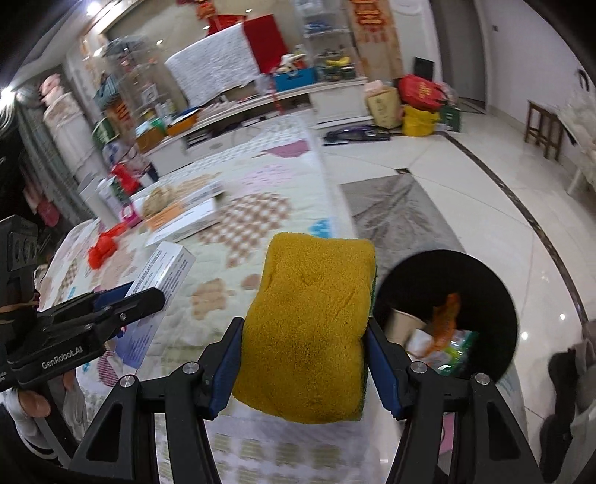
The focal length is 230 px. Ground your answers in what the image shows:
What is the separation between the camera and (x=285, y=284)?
116 millimetres

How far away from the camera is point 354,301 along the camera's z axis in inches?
4.14

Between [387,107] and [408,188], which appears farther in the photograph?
[387,107]

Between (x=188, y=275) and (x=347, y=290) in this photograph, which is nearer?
(x=347, y=290)

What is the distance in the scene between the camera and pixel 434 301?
1.052 feet

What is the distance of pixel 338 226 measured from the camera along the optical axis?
0.809 ft

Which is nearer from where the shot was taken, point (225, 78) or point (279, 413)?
point (279, 413)

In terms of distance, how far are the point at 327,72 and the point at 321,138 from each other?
0.55m

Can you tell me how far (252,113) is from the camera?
61.18 inches

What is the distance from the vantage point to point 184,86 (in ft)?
4.64

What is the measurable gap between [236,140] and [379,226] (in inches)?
54.06

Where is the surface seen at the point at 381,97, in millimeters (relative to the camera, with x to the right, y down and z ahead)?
(608, -1241, 1287)

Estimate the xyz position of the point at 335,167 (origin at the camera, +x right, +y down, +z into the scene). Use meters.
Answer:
(0.219, -0.599, 1.311)

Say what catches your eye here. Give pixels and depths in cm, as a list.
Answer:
- grey mat [398, 220]: 90.8 cm
- yellow sponge [313, 328]: 9.9 cm
- black trash bin [447, 317]: 30.0 cm
- red plastic bag [102, 247]: 35.0 cm

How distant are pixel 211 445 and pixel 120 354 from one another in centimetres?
10.2

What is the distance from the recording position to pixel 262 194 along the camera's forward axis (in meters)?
0.32

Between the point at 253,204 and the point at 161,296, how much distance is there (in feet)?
0.64

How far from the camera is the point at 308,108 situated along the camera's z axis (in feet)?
4.70
